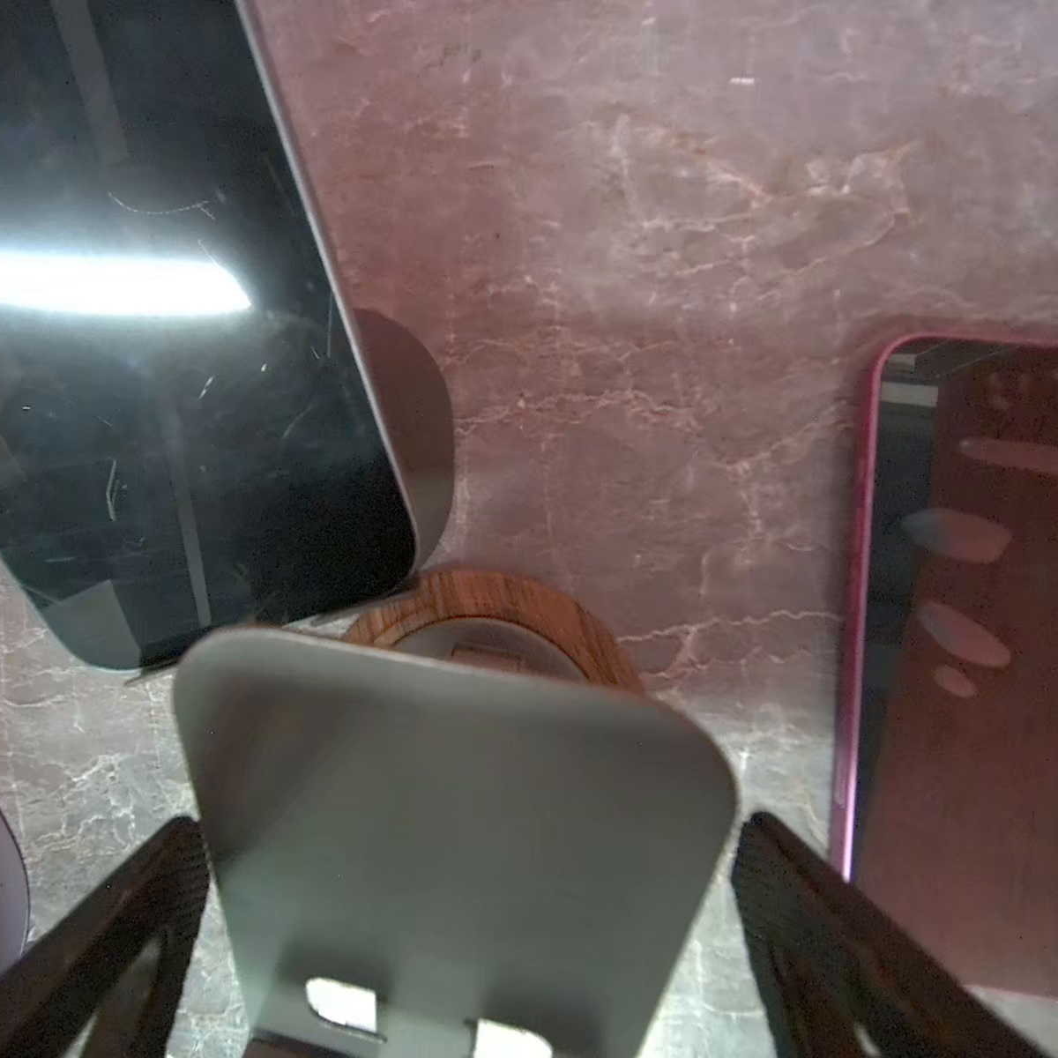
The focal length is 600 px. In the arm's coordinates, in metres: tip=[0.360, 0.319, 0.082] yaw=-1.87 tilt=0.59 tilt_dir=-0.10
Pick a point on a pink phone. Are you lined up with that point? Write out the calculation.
Pink phone: at (1004, 711)
Where the gripper would land: (455, 854)
Error right in the image ≈ 0.124 m
Error up in the image ≈ 0.011 m
Image right, in the arm's axes = (cos(yaw), sin(yaw)) = (cos(-1.87), sin(-1.87)) = (-0.295, -0.956)
Image up, in the arm's axes = (-sin(yaw), cos(yaw)) = (0.956, -0.295)
Move = error right × image right + error up × image up = 0.124 × (-0.295, -0.956) + 0.011 × (0.956, -0.295) = (-0.026, -0.122) m
Target = tip + move = (0.360, 0.319) + (-0.026, -0.122) = (0.334, 0.197) m
Distance to move = √((-0.026)² + (-0.122)²) = 0.125 m
Lined up (within 0.02 m)? 0.125 ≥ 0.02, so no
